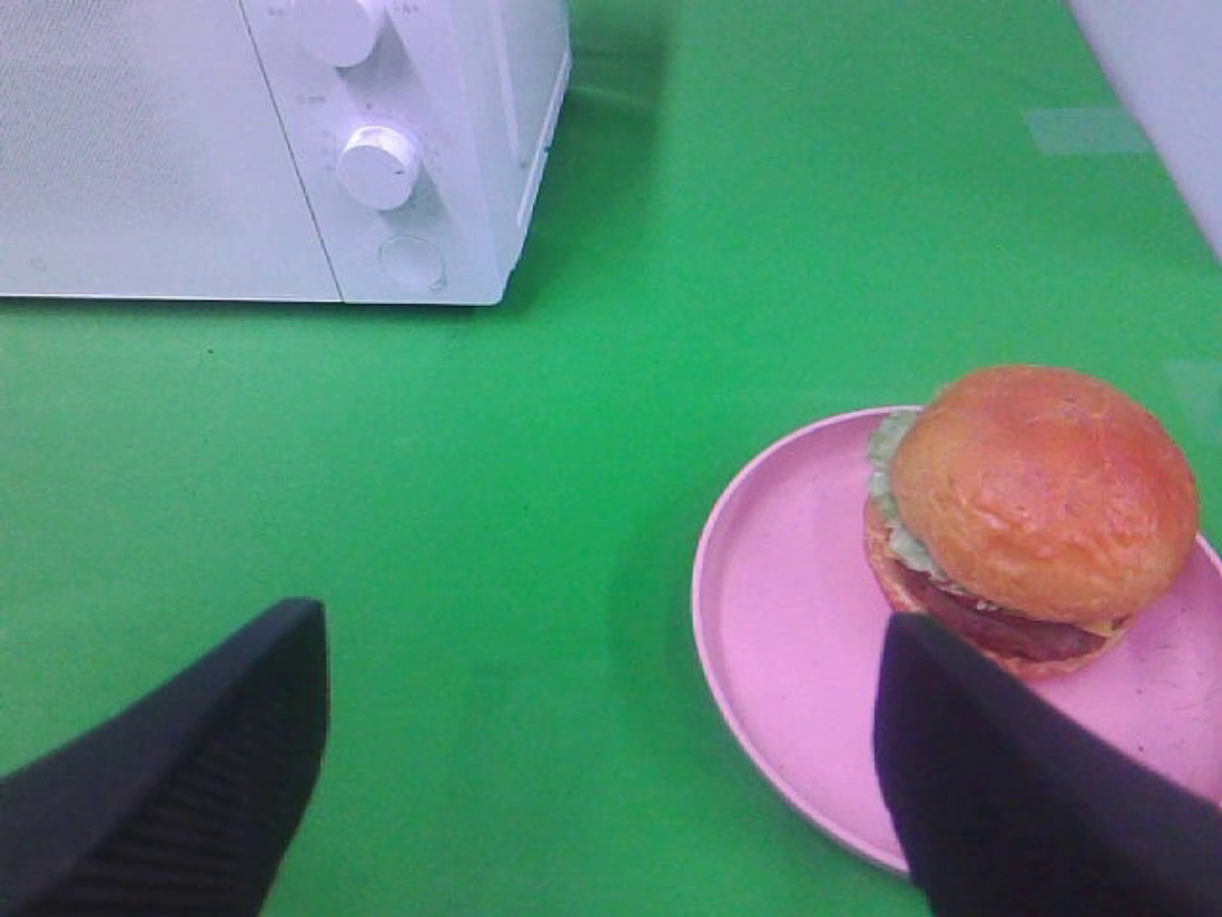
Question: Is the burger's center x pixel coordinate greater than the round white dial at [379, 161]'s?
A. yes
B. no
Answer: A

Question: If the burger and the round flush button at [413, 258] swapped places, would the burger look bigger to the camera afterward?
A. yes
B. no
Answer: B

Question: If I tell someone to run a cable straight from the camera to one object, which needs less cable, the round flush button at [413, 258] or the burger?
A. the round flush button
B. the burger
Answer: B

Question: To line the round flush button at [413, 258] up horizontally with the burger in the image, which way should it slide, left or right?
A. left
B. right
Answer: B

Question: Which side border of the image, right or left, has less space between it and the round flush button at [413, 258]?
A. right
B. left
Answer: B

